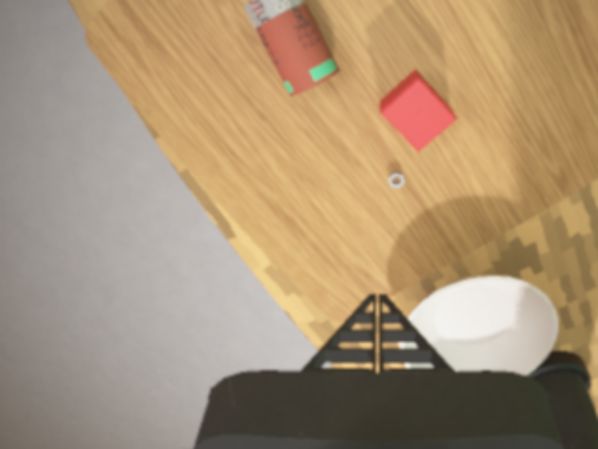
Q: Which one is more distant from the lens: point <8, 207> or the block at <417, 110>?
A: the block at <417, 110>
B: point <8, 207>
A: B
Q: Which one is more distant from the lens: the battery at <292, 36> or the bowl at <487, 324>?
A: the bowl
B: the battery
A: A
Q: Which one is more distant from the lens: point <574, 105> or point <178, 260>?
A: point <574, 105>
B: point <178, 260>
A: B
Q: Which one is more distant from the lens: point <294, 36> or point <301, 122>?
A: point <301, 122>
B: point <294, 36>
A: A
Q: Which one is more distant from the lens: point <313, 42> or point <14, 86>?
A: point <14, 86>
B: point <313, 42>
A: A
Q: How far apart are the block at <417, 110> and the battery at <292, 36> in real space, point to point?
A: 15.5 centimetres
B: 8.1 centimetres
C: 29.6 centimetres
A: B
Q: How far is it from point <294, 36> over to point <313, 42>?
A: 1.1 centimetres
